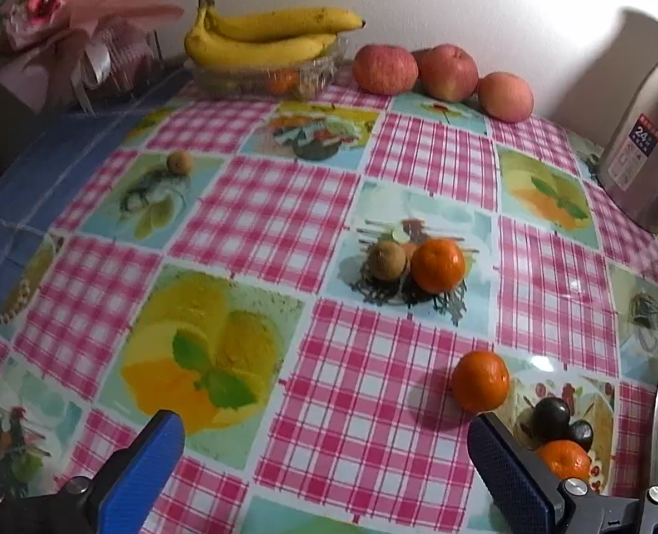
[INFO] the surface at (512, 133) vs the surface at (66, 319) farther: the surface at (512, 133)
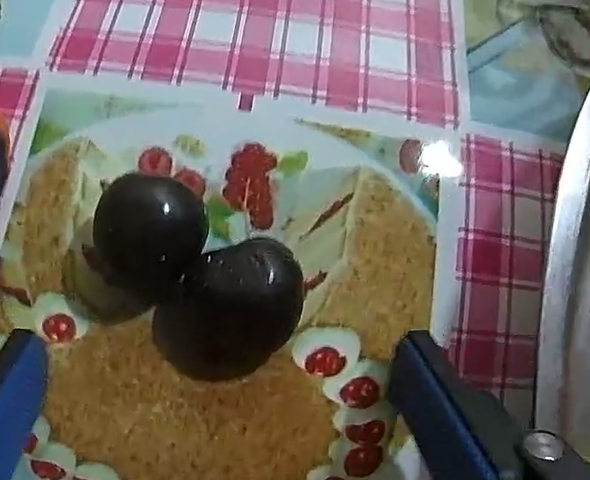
[INFO] the surface at (56, 137) vs the surface at (121, 190) farther: the surface at (56, 137)
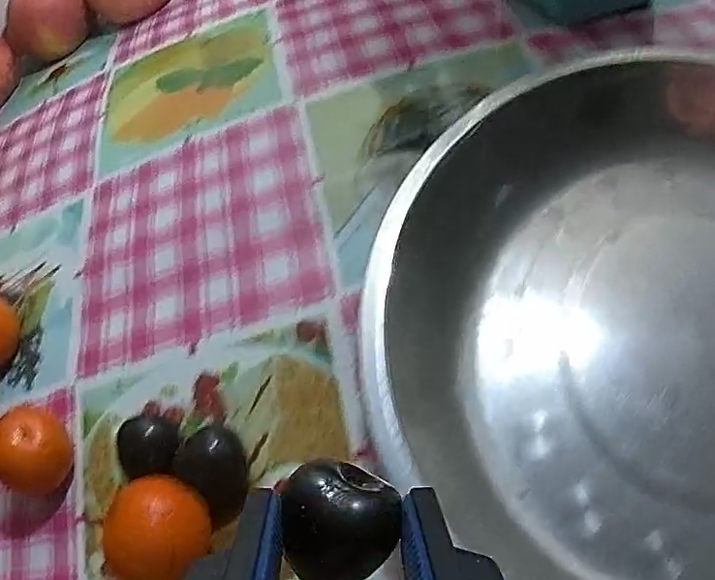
[INFO] the surface at (487, 472) vs the surface at (189, 153) farther: the surface at (189, 153)
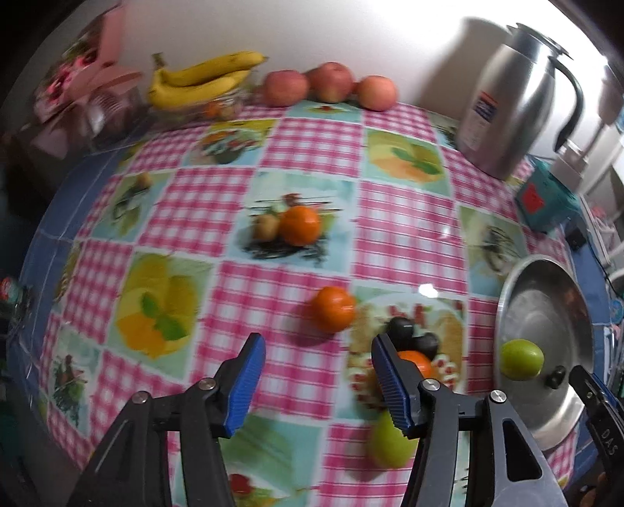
[INFO] the surface at (440, 460) vs the surface at (511, 322) farther: the surface at (511, 322)
